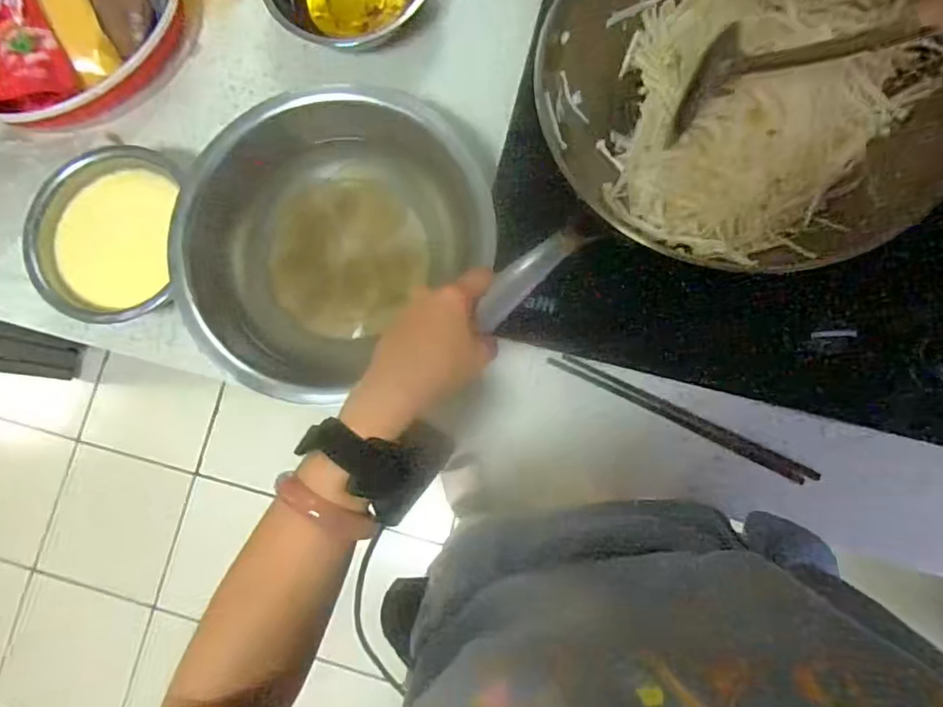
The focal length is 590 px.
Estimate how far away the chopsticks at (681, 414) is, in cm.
53.8
